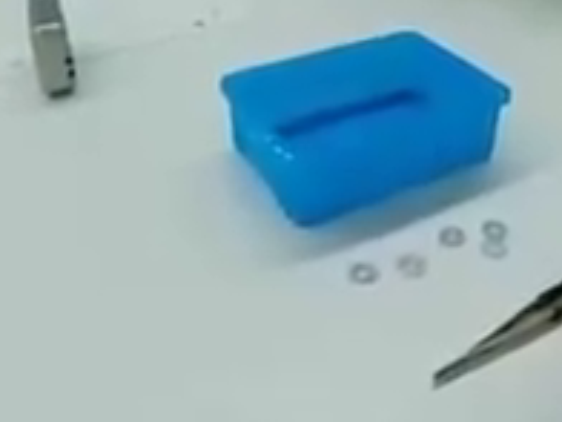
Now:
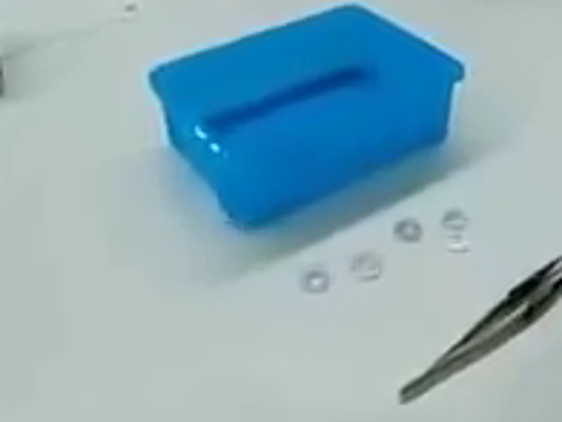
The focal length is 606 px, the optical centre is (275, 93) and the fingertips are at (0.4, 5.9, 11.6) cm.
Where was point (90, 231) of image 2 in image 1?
[155, 220]
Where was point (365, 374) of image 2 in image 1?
[400, 363]
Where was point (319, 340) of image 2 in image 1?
[361, 331]
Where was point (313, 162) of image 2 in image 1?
[369, 168]
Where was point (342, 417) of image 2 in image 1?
[375, 402]
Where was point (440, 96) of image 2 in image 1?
[487, 117]
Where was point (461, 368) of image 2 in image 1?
[491, 360]
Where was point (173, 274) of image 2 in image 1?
[228, 265]
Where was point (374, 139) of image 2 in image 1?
[424, 153]
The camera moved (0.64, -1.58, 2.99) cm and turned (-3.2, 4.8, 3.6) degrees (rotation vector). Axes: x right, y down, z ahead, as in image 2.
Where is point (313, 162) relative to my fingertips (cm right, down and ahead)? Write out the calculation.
Match in image 1: (369, 168)
Lens distortion: small
Without the rotation = (369, 168) rotated by (3.2, -4.8, -3.6) degrees = (321, 129)
Parallax in y = 129 - 162 = -33 px
Pixels from centre = 129 - 93 = 36 px
Depth = (focal length · move down - pixels from centre · move ahead) / parallax = (606 · (-1.58) - 36 · 2.99) / (-33) = (-957.48 - 107.64) / (-33) = -1065.12 / (-33) = 32.3 cm
Right of the camera = (x - centre x) · depth / focal length = (313 - 275) · 32.3 / 606 = 2.0 cm
Down from the camera = (y - centre y) · depth / focal length = (162 - 93) · 32.3 / 606 = 3.7 cm
From the fingertips = (right, down, depth) - fingertips = (2.0, 3.7, 32.3) - (0.4, 5.9, 11.6) = (1.6, -2.2, 20.7) cm
Between the fingers? no
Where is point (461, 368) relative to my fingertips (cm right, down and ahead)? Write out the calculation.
Match in image 1: (491, 360)
Lens distortion: noticeable, but triangulation still works here
Without the rotation = (491, 360) rotated by (3.2, -4.8, -3.6) degrees = (446, 302)
Parallax in y = 302 - 368 = -66 px
Pixels from centre = 302 - 93 = 209 px
Depth = (focal length · move down - pixels from centre · move ahead) / parallax = (606 · (-1.58) - 209 · 2.99) / (-66) = (-957.48 - 624.91) / (-66) = -1582.39 / (-66) = 24.0 cm
Right of the camera ≈ 8.2 cm
Down from the camera ≈ 12.2 cm
From the fingertips = (right, down, depth) - fingertips = (8.2, 12.2, 24.0) - (0.4, 5.9, 11.6) = (7.8, 6.3, 12.4) cm
Between the fingers? no
